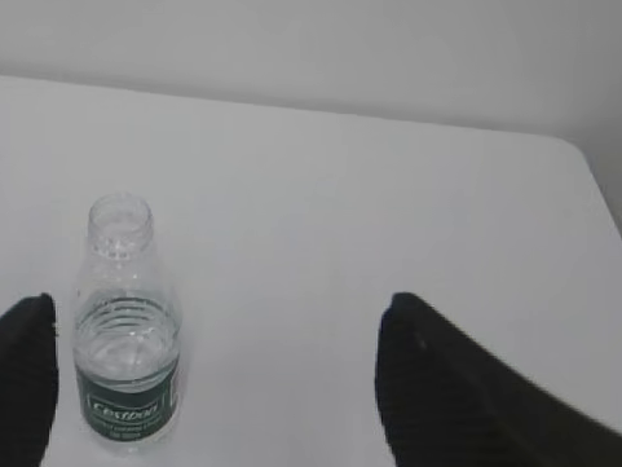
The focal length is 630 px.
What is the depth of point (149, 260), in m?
0.310
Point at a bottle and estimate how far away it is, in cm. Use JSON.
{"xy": [124, 331], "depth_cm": 31.3}
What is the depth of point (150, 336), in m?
0.318
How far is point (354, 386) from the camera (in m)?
0.418
